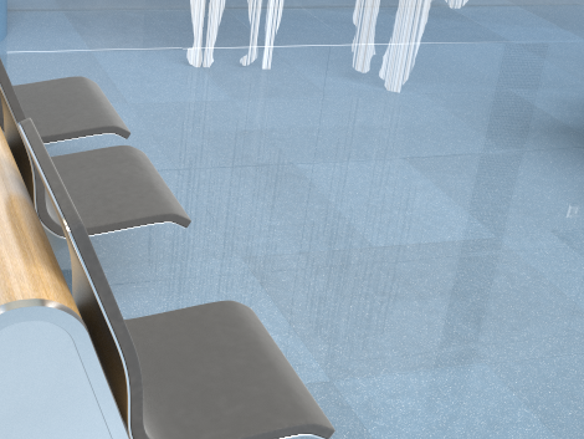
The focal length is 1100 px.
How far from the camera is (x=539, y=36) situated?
6.66 m

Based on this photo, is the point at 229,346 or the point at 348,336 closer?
the point at 229,346

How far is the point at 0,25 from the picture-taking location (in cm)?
547

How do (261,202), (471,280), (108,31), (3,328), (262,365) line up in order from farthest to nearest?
(108,31)
(261,202)
(471,280)
(262,365)
(3,328)

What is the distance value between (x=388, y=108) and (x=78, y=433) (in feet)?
11.6

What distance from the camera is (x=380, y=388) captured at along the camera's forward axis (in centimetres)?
310

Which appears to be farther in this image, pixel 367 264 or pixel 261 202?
pixel 261 202

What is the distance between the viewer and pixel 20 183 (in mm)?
2241

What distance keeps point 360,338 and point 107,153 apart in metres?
0.95

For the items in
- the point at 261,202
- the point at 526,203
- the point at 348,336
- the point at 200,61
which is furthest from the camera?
the point at 200,61

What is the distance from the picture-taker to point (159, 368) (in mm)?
2357

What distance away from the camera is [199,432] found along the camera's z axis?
7.13 ft

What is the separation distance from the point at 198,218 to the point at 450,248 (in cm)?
89

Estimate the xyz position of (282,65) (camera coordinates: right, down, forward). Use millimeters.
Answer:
(-51, -782, 5653)

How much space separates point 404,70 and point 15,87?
220 centimetres

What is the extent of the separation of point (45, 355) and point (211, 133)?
9.66 ft

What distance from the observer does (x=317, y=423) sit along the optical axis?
222 cm

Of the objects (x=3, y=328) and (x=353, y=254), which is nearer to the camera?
(x=3, y=328)

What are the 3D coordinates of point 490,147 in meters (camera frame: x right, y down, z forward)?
(0.85, -0.31, 4.91)

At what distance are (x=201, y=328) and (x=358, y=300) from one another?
3.68 feet

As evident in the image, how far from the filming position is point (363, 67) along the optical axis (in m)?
5.46

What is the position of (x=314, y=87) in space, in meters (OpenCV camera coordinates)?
(0.11, -0.63, 5.39)

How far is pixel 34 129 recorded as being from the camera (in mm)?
2148
